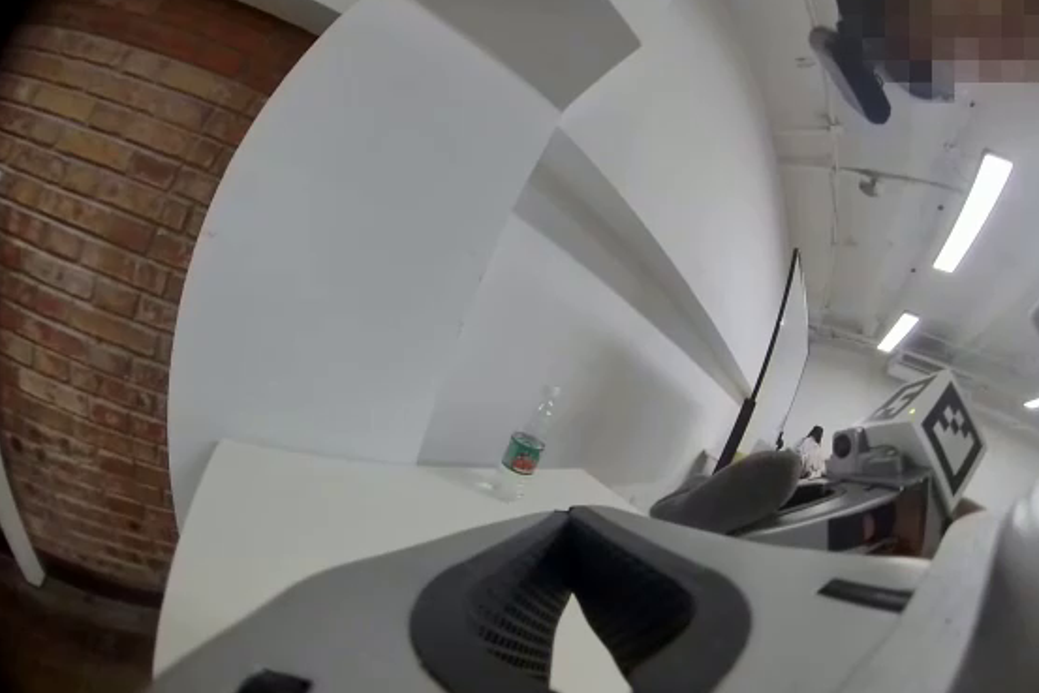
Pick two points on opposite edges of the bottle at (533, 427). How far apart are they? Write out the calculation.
Real span ≈ 22.7 cm
Endpoints: (503, 499), (552, 385)
Span in pixels = √((552 − 503)² + (499 − 385)²) = 124 px
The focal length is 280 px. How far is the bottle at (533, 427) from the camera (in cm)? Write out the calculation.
Distance from the camera = focal length × real span / span in pixels = 280 × 22.7 / 124 = 51.3 cm
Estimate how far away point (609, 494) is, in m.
0.71
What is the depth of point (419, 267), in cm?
38.6
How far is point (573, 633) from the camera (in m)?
0.26
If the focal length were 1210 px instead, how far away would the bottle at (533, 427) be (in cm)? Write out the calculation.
Distance from the camera = focal length × real span / span in pixels = 1210 × 22.7 / 124 = 221.5 cm
